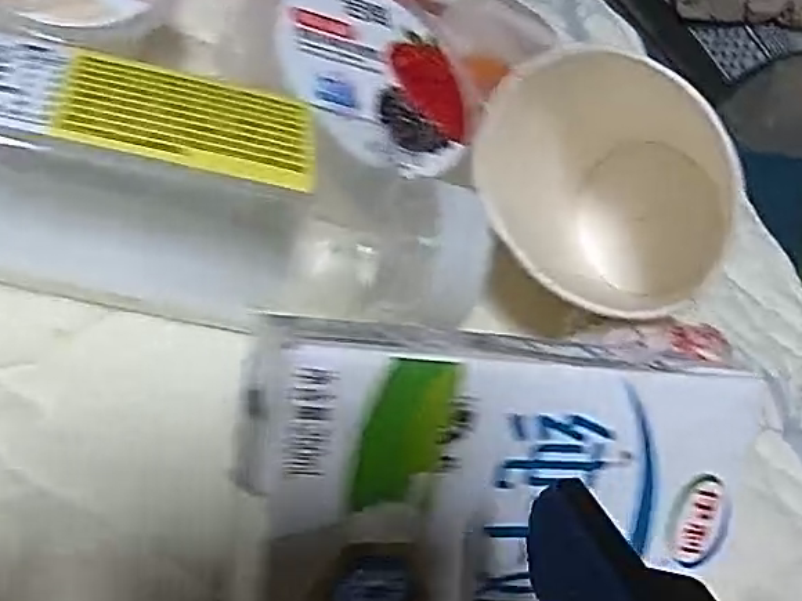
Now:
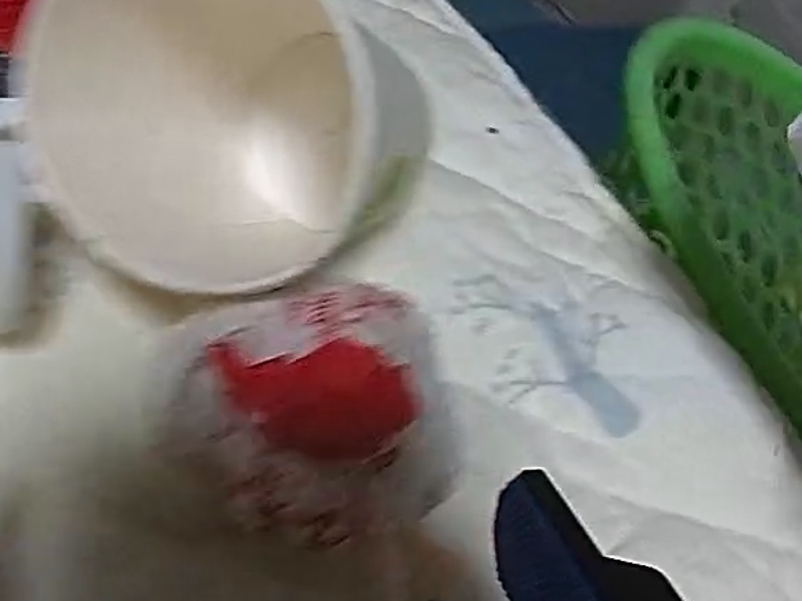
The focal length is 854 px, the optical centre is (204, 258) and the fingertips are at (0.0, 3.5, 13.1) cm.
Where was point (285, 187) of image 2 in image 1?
[601, 253]
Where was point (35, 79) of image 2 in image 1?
[487, 146]
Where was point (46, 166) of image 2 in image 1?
[497, 214]
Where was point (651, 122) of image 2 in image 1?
out of view
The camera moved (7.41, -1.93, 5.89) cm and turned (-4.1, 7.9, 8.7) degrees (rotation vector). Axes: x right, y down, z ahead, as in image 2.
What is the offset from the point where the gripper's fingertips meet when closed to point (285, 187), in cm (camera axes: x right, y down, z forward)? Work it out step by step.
In image 1: (601, 253)
Lens distortion: too large to triangulate
Depth ≈ 20.8 cm
Right of the camera = (x - centre x) · depth / focal length = (285 - 204) · 20.8 / 854 = 2.0 cm
Down from the camera = (y - centre y) · depth / focal length = (187 - 258) · 20.8 / 854 = -1.7 cm
Offset = (right, down, depth) - fingertips = (2.0, -1.7, 20.8) - (0.0, 3.5, 13.1) = (2.0, -5.2, 7.7) cm
Between the fingers? no
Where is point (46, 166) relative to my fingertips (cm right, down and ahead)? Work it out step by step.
In image 1: (497, 214)
Lens distortion: small
Without the rotation = (497, 214) rotated by (4.1, -7.9, -8.7) degrees = (359, 121)
Shift in x = 359 - 46 = 313 px
Pixels from centre = 359 - 204 = 155 px
Depth = (focal length · move right - pixels from centre · move ahead) / shift = (854 · 7.41 - 155 · 5.89) / 313 = (6328.14 - 912.95) / 313 = 5415.19 / 313 = 17.3 cm
Right of the camera = (x - centre x) · depth / focal length = (46 - 204) · 17.3 / 854 = -3.2 cm
Down from the camera = (y - centre y) · depth / focal length = (166 - 258) · 17.3 / 854 = -1.9 cm
Offset = (right, down, depth) - fingertips = (-3.2, -1.9, 17.3) - (0.0, 3.5, 13.1) = (-3.2, -5.4, 4.2) cm
Between the fingers? no
